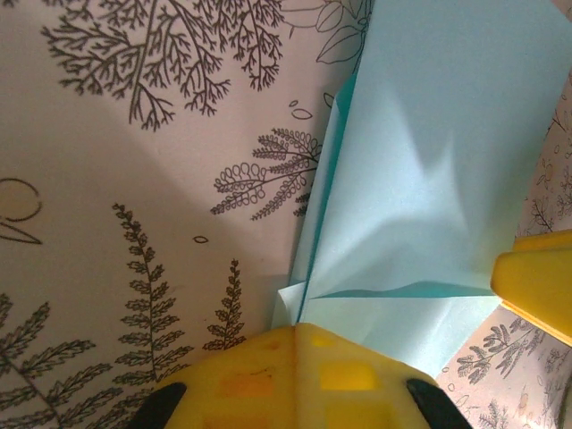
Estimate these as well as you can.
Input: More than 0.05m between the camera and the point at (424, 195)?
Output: yes
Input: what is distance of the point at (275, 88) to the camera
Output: The point at (275, 88) sits about 8.2cm away.
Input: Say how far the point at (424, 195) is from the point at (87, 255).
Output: The distance is about 9.6cm.
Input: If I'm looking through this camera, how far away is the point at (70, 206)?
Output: Estimated at 6.2cm.
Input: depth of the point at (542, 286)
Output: Somewhere near 11.0cm.
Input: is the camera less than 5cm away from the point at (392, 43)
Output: no
